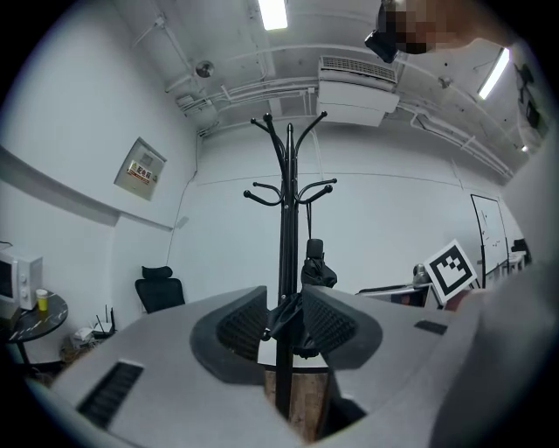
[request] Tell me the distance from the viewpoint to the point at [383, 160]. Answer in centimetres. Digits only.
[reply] 131.8
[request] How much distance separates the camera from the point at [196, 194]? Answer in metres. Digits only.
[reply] 1.528
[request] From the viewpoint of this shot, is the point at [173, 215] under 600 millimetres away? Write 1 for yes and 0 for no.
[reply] 0
